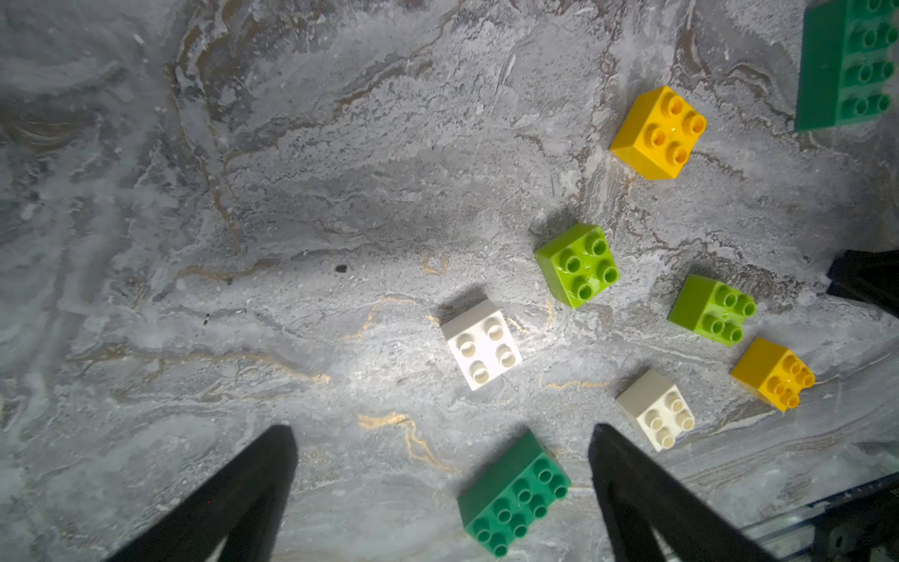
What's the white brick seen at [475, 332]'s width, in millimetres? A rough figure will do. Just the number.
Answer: 31
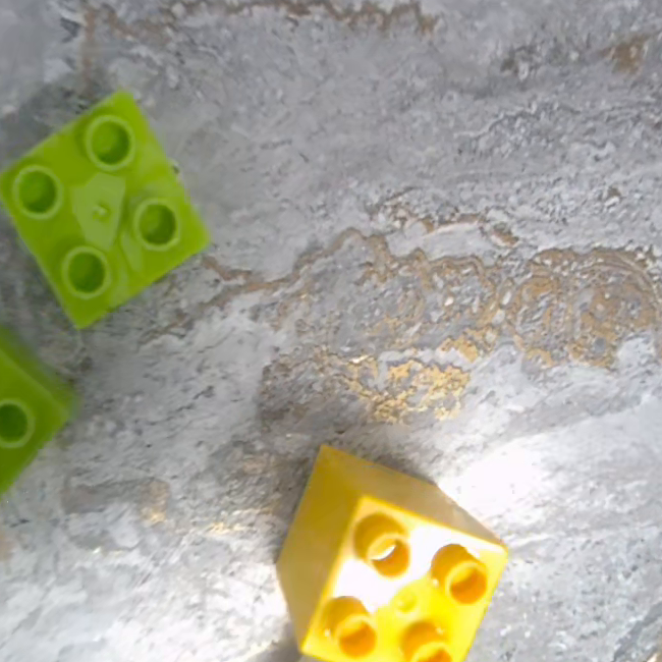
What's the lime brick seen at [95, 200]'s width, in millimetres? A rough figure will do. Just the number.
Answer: 31
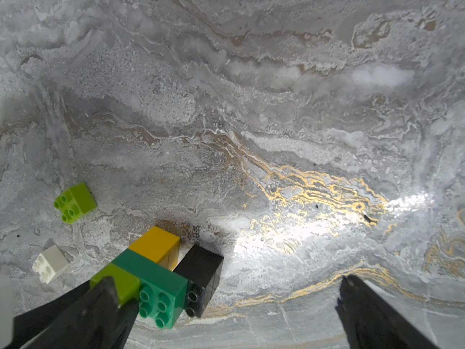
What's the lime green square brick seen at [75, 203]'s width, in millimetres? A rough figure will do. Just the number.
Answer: 37
